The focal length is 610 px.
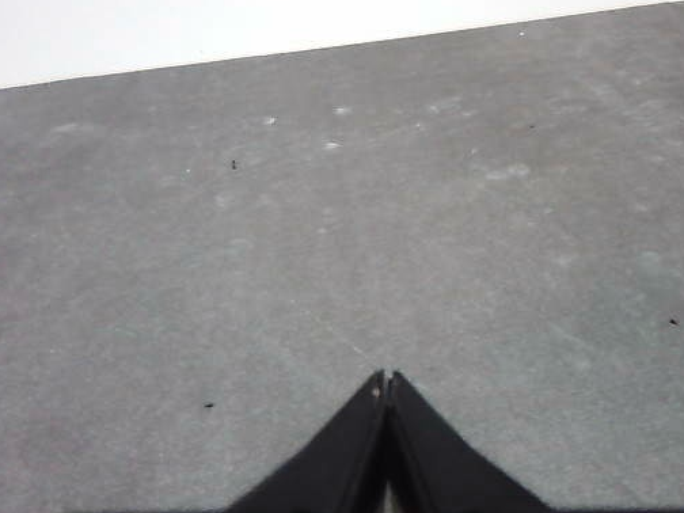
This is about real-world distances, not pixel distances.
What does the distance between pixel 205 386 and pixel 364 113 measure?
1.032 feet

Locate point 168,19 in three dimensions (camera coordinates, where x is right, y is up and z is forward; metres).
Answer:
(-0.179, 0.247, 0.665)

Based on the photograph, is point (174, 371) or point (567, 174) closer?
point (174, 371)

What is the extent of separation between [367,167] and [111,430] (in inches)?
9.84

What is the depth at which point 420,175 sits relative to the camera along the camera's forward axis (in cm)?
42.4

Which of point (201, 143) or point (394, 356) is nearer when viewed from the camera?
point (394, 356)

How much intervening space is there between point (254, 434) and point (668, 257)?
231 millimetres

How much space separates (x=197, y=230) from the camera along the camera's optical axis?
0.40m

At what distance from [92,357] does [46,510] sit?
0.277 feet

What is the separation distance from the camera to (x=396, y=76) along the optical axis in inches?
23.45

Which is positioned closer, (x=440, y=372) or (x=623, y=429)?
(x=623, y=429)

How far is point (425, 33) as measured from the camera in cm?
69.5

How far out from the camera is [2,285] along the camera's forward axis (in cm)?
37.4

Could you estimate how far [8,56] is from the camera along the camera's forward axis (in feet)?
2.20

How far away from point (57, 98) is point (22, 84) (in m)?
0.07

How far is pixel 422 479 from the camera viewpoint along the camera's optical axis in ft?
0.28

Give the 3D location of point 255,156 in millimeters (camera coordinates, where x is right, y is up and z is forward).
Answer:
(-66, 76, 480)

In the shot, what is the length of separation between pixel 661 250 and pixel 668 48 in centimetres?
34.7

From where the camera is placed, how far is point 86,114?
598 mm

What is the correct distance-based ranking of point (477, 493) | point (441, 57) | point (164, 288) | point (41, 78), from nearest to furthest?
point (477, 493) → point (164, 288) → point (441, 57) → point (41, 78)

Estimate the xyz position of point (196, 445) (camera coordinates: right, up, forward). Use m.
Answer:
(-0.060, -0.078, 0.257)

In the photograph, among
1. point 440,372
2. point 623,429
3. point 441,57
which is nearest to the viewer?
point 623,429

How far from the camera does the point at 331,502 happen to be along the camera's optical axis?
0.263ft
